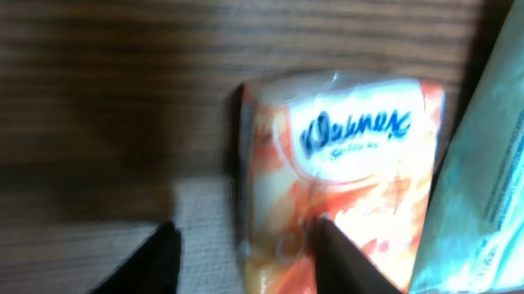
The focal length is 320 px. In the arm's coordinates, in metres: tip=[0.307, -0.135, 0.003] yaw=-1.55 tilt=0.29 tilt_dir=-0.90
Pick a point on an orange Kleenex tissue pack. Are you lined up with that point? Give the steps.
Orange Kleenex tissue pack: pixel (340, 128)
Spot straight below the gripper: (240, 239)
Error right in the image: about 0.022 m
Error up in the image: about 0.037 m
Image right, in the arm's axes = (cos(yaw), sin(yaw)) = (cos(-1.55), sin(-1.55)) = (0.021, -1.000)
Image up, in the arm's axes = (-sin(yaw), cos(yaw)) = (1.000, 0.021)
Move = error right * image right + error up * image up = 0.022 * (0.021, -1.000) + 0.037 * (1.000, 0.021) = (0.037, -0.021) m
Target = tip + move = (0.307, -0.135) + (0.037, -0.021) = (0.344, -0.156) m
Length of the move = sqrt(0.037^2 + (-0.021)^2) = 0.043 m
Lined up (within 0.02 m)? 0.043 >= 0.02, so no
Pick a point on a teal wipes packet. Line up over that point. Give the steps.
Teal wipes packet: pixel (490, 240)
Spot straight below the gripper: (240, 239)
Error right in the image: about 0.083 m
Error up in the image: about -0.007 m
Image right, in the arm's axes = (cos(yaw), sin(yaw)) = (cos(-1.55), sin(-1.55)) = (0.021, -1.000)
Image up, in the arm's axes = (-sin(yaw), cos(yaw)) = (1.000, 0.021)
Move = error right * image right + error up * image up = 0.083 * (0.021, -1.000) + (-0.007) * (1.000, 0.021) = (-0.005, -0.083) m
Target = tip + move = (0.307, -0.135) + (-0.005, -0.083) = (0.302, -0.218) m
Length of the move = sqrt((-0.005)^2 + (-0.083)^2) = 0.083 m
Lined up before moving (within 0.02 m)? 0.083 >= 0.02, so no
